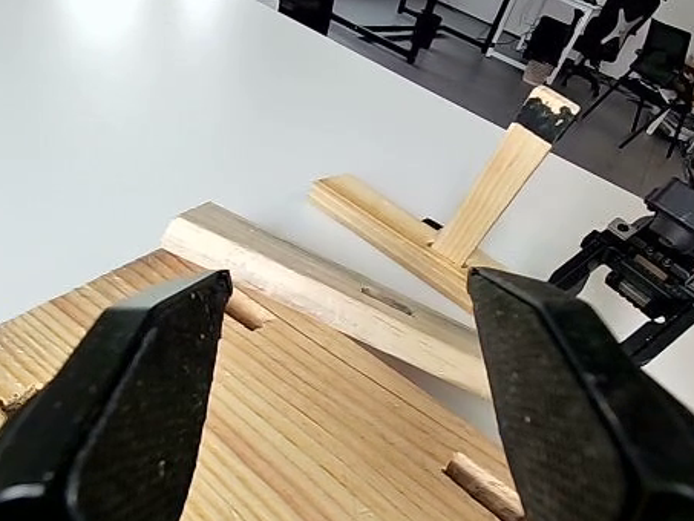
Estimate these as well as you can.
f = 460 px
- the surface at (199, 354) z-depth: 3.4 inches
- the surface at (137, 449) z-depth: 2.4 inches
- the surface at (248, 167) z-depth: 14.2 inches
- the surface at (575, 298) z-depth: 2.9 inches
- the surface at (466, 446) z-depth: 7.9 inches
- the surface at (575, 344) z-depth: 2.5 inches
